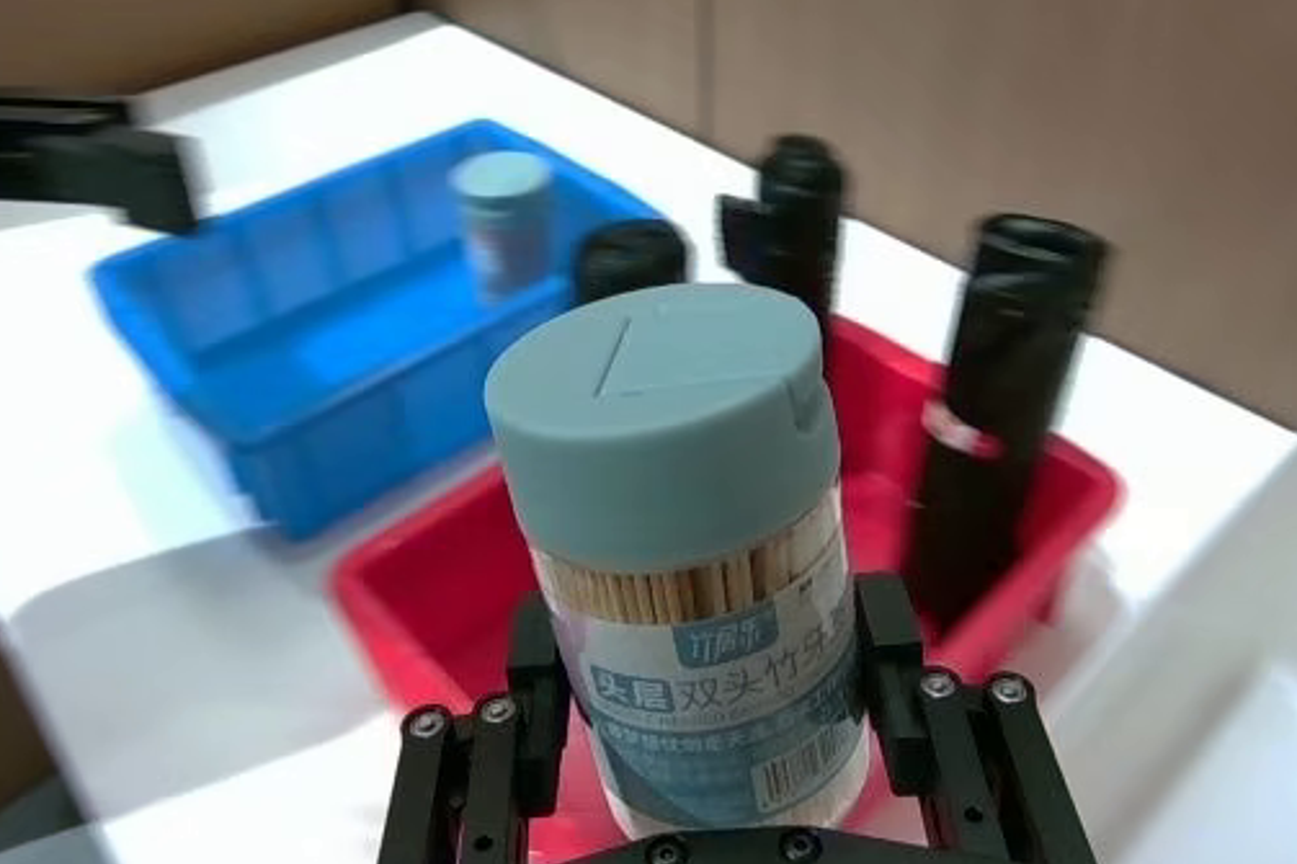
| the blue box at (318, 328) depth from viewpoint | 56.5 cm |
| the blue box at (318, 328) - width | 23.9 cm |
